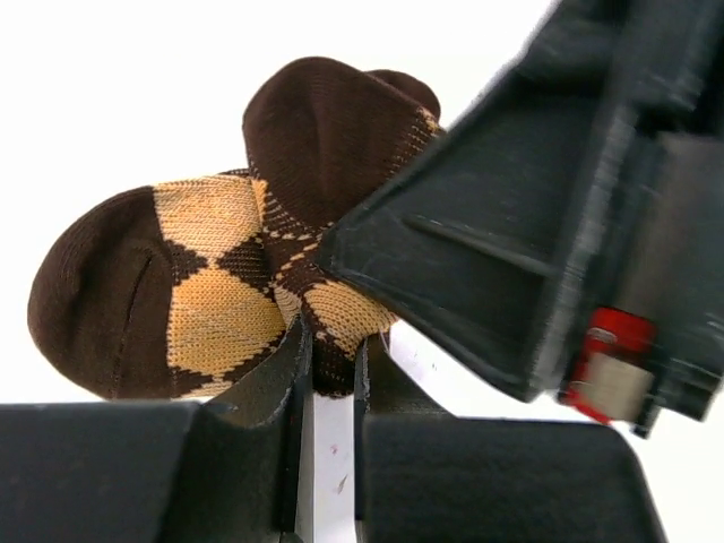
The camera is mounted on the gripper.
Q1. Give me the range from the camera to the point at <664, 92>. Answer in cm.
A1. about 6.6 centimeters

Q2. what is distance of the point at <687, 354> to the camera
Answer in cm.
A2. about 6.2 centimeters

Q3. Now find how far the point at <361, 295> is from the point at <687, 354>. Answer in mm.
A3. about 78 millimeters

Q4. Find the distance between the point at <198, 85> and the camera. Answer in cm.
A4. about 15.6 centimeters

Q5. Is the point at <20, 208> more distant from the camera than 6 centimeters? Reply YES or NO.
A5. YES

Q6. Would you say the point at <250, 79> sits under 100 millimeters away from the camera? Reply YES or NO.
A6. NO

